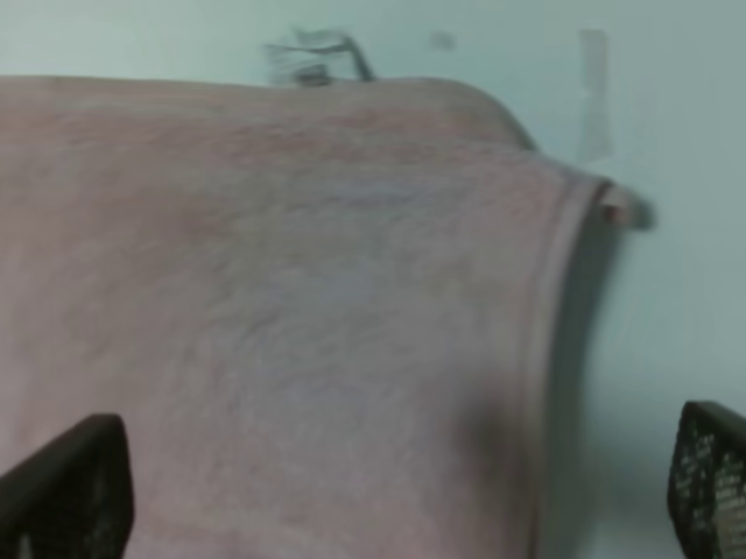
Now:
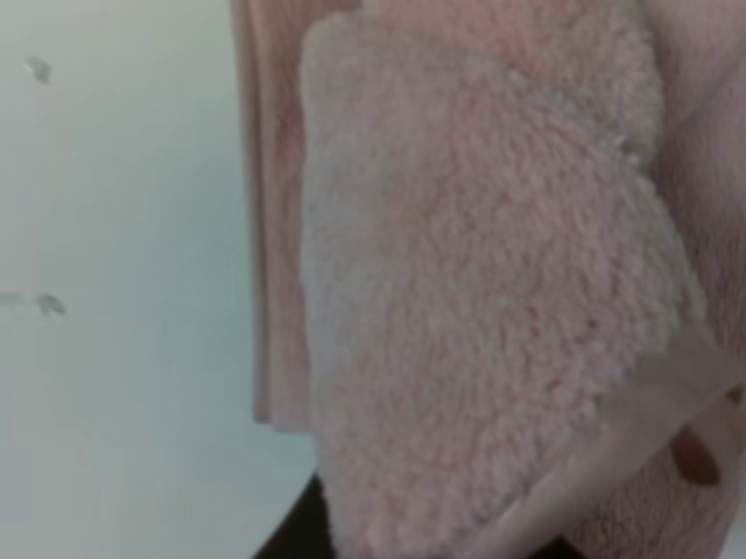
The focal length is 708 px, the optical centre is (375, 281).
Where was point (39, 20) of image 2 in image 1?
[48, 39]
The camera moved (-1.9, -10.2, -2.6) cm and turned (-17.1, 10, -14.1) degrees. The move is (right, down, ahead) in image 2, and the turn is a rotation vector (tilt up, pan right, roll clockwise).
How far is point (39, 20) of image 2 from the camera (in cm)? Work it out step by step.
In image 1: (48, 39)
Lens distortion: small
With the camera's turn undone = (48, 39) rotated by (17.1, -10, 14.1) degrees = (-79, -400)
Shift in y = -400 − 20 = -420 px
Pixels from centre = -400 − 281 = -681 px
Depth = (focal length × move down − pixels from centre × move ahead) ÷ shift = (708 × (-10.2) − (-681) × (-2.6)) ÷ (-420) = (-7221.6 − 1770.6) ÷ (-420) = -8992.2 ÷ (-420) = 21.4 cm
